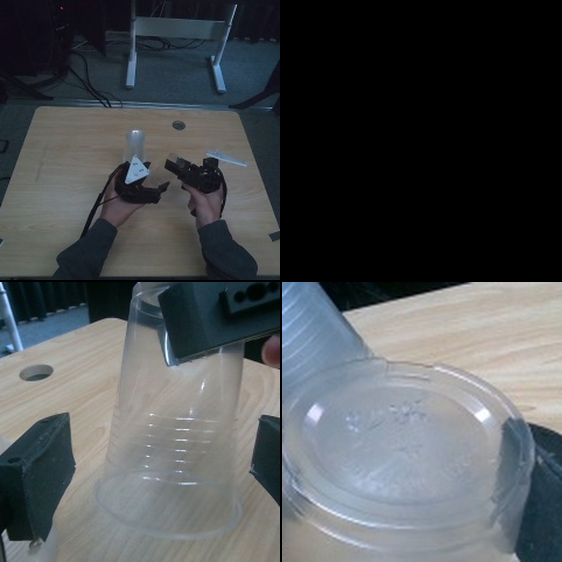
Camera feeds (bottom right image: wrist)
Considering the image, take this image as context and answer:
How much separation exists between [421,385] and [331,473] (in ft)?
0.104

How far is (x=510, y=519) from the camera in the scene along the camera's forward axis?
83mm

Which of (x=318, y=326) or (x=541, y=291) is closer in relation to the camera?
(x=318, y=326)

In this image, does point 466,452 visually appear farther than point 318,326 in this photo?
No

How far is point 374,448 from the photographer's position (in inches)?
3.38

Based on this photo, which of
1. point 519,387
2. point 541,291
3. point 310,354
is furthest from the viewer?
point 541,291

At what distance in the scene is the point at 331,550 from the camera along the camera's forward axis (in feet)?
0.250

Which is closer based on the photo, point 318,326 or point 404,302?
point 318,326

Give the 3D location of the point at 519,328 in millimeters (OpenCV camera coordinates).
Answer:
(79, -77, 400)

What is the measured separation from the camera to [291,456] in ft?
0.262

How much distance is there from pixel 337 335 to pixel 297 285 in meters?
0.025

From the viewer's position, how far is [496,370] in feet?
1.226

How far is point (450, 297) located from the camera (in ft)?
1.657

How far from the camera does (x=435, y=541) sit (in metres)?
0.075

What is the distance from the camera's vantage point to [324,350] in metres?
0.178

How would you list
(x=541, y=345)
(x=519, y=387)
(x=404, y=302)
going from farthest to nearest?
1. (x=404, y=302)
2. (x=541, y=345)
3. (x=519, y=387)

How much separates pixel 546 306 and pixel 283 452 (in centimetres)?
36.6

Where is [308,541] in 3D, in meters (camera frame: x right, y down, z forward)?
(-0.020, 0.021, 0.078)

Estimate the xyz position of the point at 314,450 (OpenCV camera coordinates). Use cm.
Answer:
(-2.0, 0.5, 8.3)

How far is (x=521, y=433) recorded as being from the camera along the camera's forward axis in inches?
3.62

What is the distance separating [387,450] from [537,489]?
30mm

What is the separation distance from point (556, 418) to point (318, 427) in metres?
0.244

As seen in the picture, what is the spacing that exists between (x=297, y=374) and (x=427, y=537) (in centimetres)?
11.9
